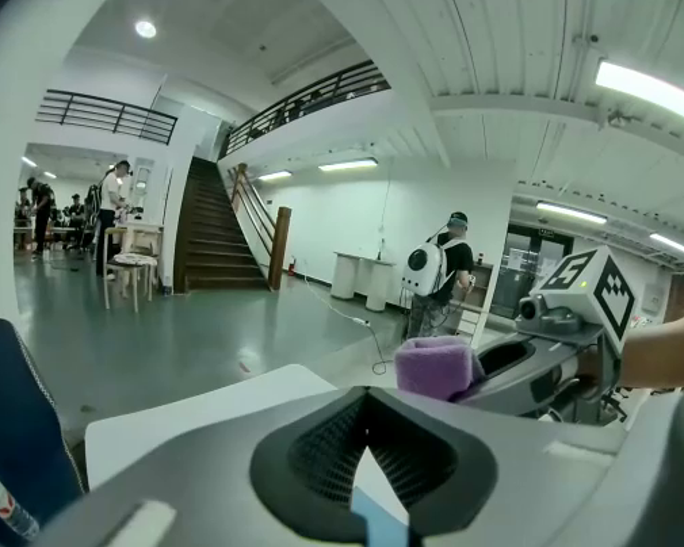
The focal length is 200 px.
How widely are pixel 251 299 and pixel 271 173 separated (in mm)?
3336

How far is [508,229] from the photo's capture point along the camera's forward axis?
408.1 centimetres

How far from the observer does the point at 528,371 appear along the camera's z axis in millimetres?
101

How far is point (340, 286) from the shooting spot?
11.011ft

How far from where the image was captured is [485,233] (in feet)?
8.014

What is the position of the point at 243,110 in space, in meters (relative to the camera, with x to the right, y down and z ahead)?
(-3.338, -5.359, 5.523)

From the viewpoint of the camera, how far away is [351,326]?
7.088 feet

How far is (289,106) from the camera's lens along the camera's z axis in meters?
3.703

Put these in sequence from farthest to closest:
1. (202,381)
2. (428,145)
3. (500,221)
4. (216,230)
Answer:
1. (216,230)
2. (428,145)
3. (500,221)
4. (202,381)

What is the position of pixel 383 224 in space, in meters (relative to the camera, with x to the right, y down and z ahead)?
(0.701, -0.847, 3.381)

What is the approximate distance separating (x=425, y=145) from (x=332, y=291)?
2.760m

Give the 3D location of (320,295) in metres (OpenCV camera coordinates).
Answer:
(-0.346, 0.352, 3.223)

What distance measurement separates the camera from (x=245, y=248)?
3.463 m

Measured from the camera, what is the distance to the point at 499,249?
92.08 inches

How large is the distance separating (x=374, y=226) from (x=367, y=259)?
2.671 ft

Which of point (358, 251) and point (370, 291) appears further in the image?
point (358, 251)

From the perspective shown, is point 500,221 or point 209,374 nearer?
point 209,374

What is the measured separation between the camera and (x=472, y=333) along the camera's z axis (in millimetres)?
2141

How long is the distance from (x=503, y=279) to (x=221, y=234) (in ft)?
20.318

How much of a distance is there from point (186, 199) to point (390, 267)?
2.690m

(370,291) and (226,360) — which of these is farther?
(370,291)

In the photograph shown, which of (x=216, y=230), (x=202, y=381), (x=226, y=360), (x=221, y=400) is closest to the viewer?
(x=221, y=400)

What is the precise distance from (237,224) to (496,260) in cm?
447.7
